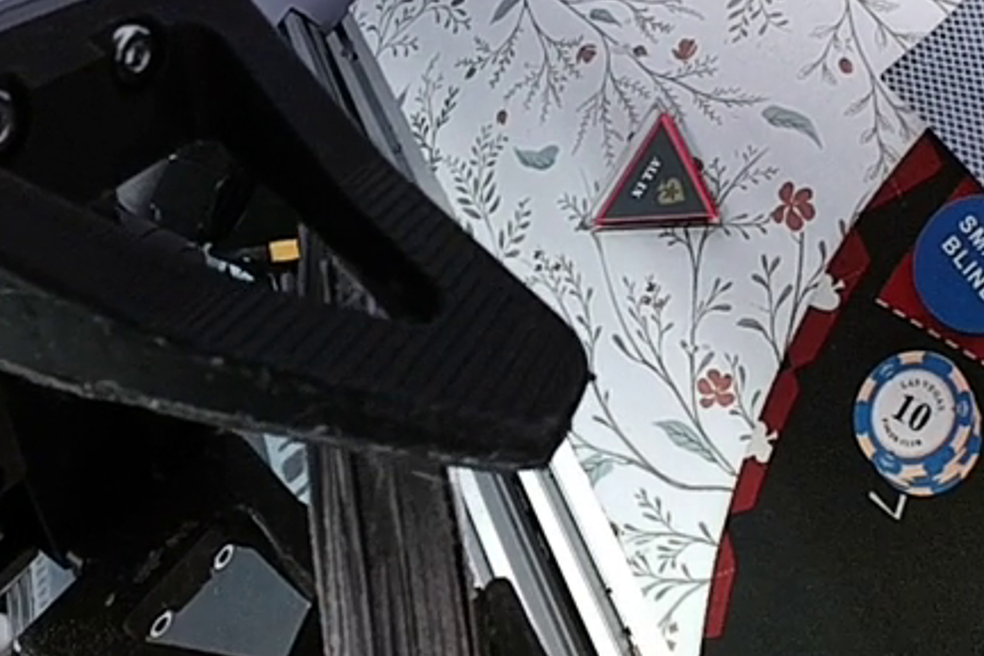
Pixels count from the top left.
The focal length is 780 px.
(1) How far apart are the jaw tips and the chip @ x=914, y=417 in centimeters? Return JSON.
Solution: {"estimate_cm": 19.0}
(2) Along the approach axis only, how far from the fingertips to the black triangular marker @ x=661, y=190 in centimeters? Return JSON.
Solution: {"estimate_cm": 22.9}
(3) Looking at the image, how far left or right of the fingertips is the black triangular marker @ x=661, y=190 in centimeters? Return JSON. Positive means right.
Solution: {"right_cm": 10.7}
